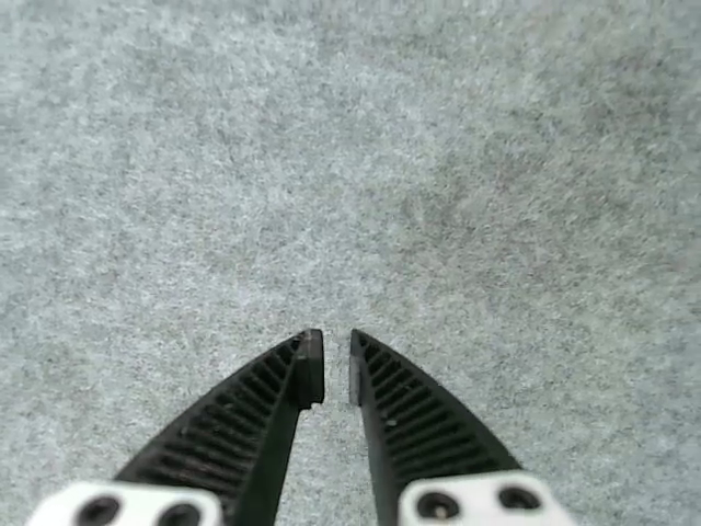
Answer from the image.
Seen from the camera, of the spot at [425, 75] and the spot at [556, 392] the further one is the spot at [556, 392].
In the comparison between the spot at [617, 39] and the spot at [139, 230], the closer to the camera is the spot at [617, 39].
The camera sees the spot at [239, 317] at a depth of 169 mm.
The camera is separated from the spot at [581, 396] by 170 mm.
